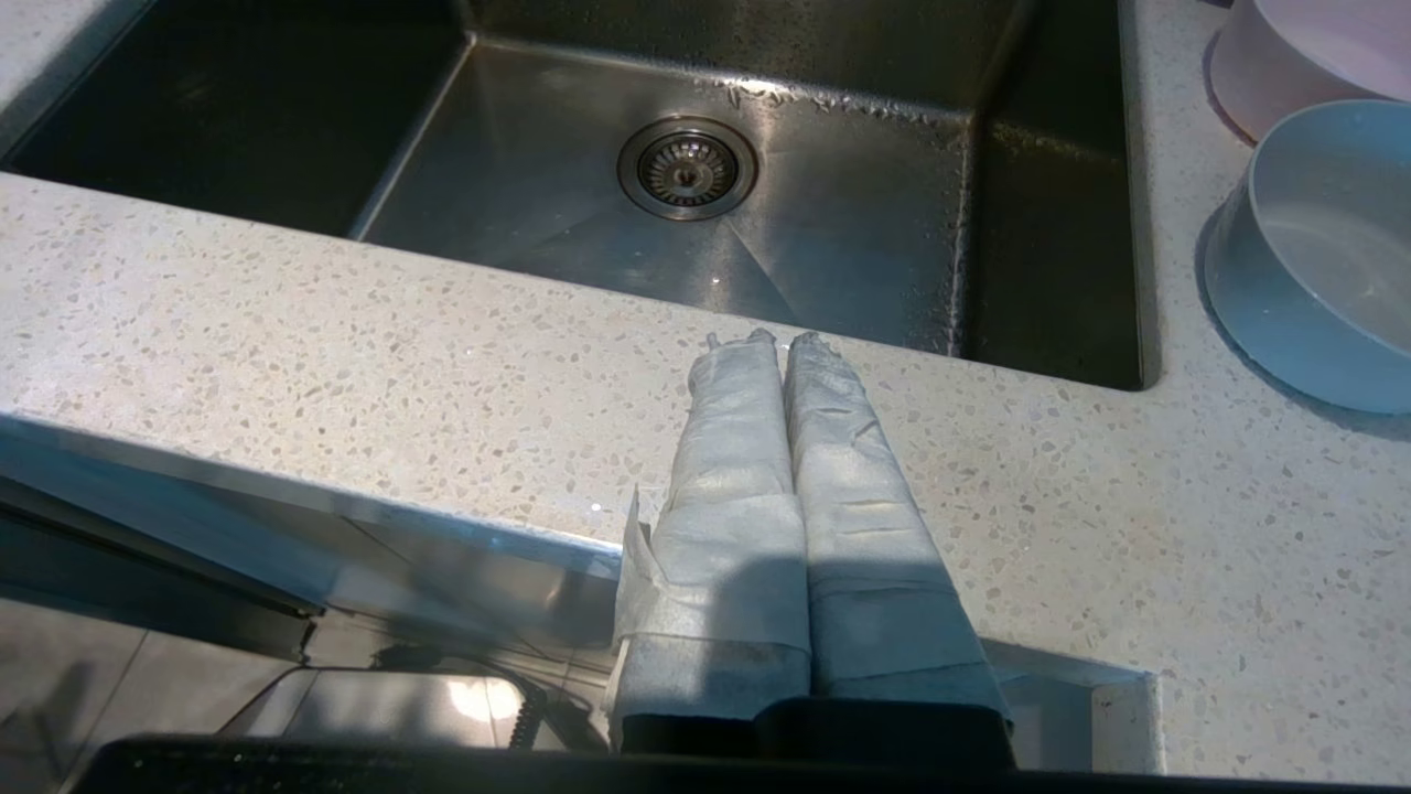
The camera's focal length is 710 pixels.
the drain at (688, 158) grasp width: 115 mm
